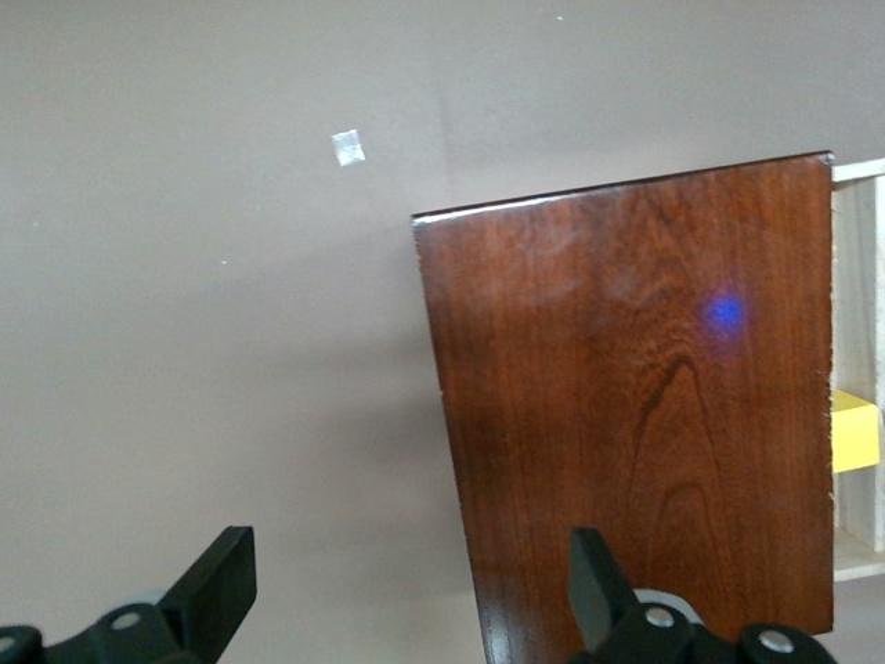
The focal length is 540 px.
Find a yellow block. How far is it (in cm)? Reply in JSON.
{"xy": [855, 415], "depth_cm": 39.7}
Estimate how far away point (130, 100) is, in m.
0.490
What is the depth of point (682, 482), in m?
0.359
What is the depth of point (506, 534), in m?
0.363
